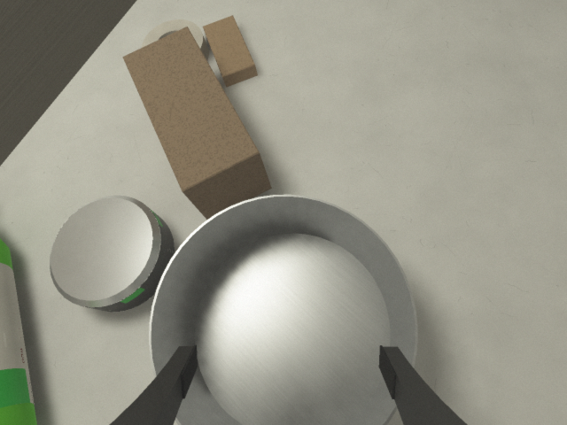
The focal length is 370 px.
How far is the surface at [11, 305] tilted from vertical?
9°
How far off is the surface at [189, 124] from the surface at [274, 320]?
154 millimeters
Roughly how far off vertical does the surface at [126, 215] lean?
90°
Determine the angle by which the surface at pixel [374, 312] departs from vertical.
90°
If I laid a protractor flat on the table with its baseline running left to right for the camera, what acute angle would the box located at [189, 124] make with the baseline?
63°
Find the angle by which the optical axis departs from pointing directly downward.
22°
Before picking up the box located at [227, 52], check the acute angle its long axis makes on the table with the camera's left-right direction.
70°
